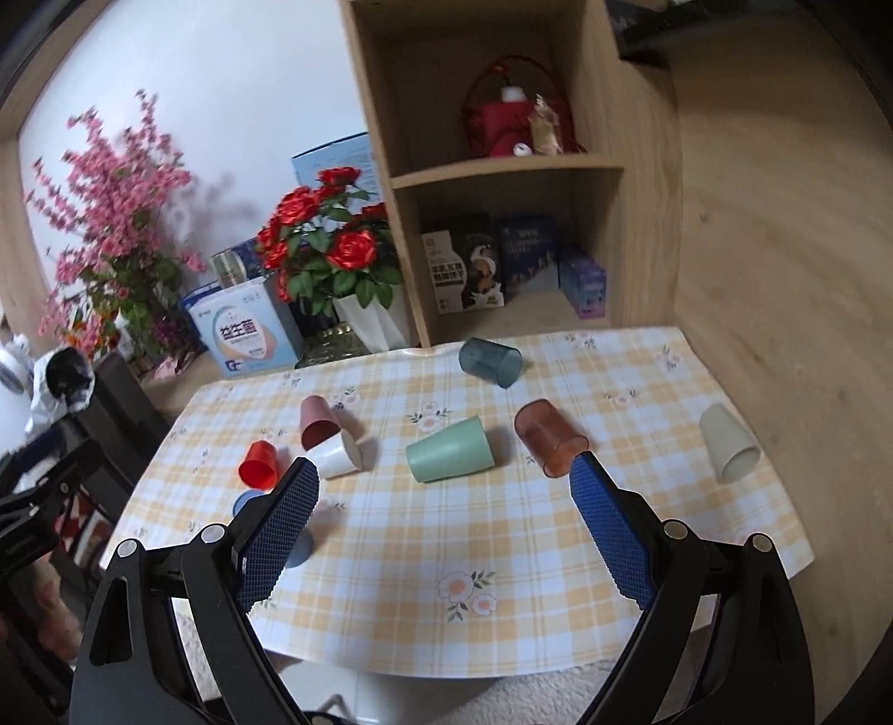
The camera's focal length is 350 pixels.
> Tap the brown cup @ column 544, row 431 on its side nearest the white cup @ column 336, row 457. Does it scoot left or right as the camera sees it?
right
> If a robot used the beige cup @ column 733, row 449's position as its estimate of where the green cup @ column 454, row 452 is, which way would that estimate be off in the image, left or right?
right
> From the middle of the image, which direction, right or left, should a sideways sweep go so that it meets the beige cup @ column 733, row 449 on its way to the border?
right
